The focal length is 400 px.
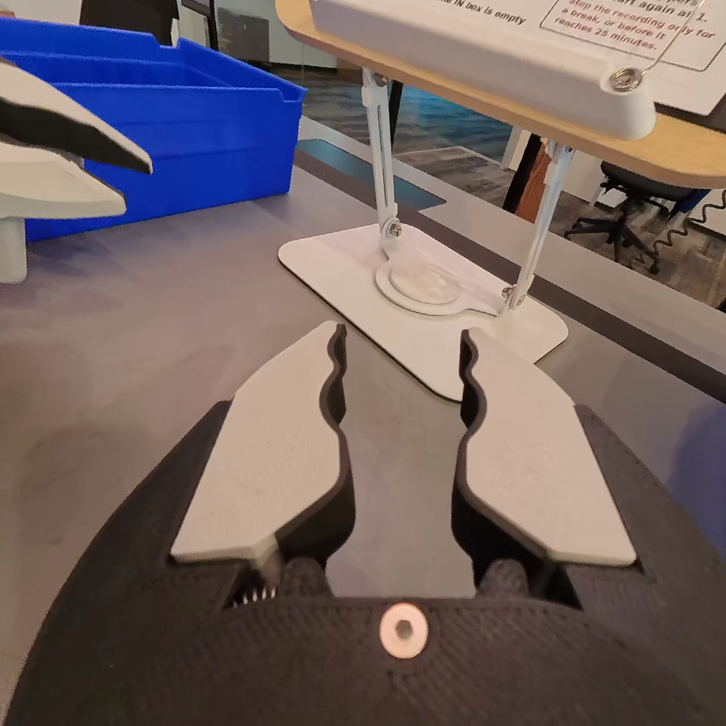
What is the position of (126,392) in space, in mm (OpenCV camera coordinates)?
(-123, 15, 226)

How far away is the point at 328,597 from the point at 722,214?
15.488 feet

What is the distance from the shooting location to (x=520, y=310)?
0.34 meters

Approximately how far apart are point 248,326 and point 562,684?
261 millimetres

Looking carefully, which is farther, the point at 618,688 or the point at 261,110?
the point at 261,110

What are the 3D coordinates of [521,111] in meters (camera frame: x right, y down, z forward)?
(0.080, -0.126, 0.188)

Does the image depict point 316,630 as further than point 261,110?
No

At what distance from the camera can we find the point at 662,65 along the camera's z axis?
0.16 meters

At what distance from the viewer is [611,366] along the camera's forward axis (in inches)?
11.86

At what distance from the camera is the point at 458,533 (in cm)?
7.8

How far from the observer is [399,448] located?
0.22 metres

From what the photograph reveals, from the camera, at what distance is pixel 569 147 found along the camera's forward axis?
20.0cm

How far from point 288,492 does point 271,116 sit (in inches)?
15.71

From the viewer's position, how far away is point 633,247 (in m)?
2.72

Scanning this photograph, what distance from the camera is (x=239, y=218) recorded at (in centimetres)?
39.3

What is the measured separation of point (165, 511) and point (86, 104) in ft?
1.05

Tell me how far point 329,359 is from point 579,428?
0.06 meters

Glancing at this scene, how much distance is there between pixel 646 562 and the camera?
0.06m

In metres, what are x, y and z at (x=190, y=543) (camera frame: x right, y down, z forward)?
(-0.027, 0.029, 0.068)

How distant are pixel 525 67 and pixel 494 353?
0.488 ft
